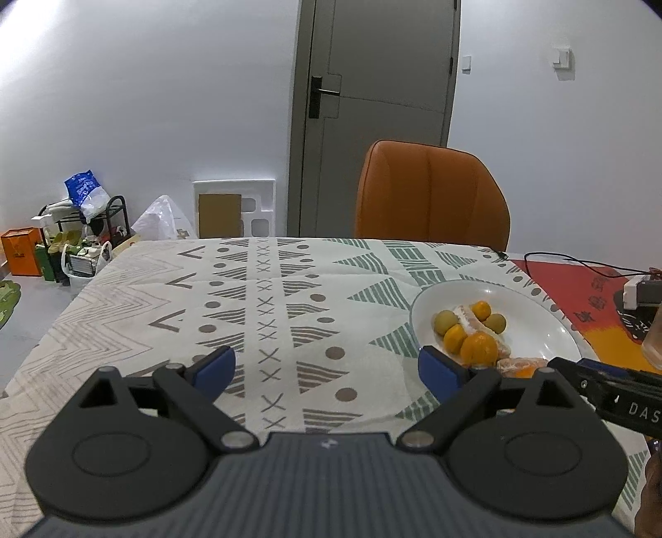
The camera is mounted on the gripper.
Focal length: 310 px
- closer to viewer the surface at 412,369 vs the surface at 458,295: The surface at 412,369.
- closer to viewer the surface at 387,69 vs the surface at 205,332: The surface at 205,332.
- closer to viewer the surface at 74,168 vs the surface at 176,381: The surface at 176,381.
